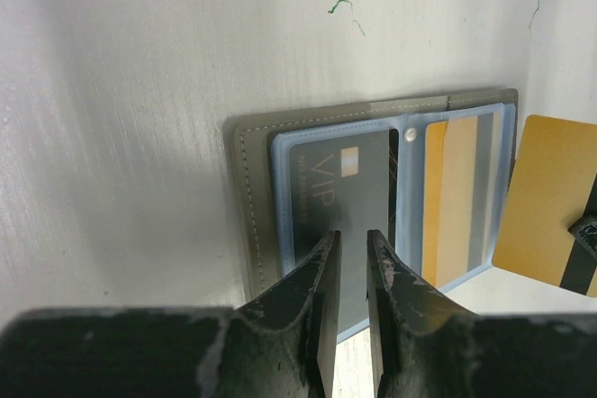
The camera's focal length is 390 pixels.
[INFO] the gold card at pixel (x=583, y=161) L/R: Right.
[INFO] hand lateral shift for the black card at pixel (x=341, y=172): Left: 0.004m.
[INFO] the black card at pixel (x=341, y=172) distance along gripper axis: 0.018m.
